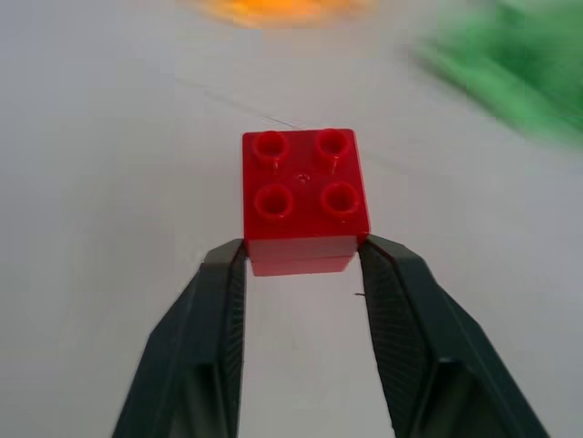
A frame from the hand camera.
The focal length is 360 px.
Assess if the surface at (332, 132) is at a larger distance from the camera than the surface at (233, 424). Yes.
For this image, is the camera closer to the surface at (228, 316) or not, when compared with the red cube at (304, 200)? Yes.
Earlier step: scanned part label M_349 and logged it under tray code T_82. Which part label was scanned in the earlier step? M_349
What's the distance to the surface at (342, 213) from the camera position? Reply in plain English. I'd estimate 8.7 cm.
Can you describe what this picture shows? A black two-fingered gripper is at a red toy block with four studs above a pale surface, with blurry orange and green things in the background.
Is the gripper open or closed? It is partly open, with its fingers on either side of the block.
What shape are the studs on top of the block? Round, with hollow centres
What's the distance from my viewpoint to the surface at (320, 133)? Reply in plain English. Depth: 9.5 cm.
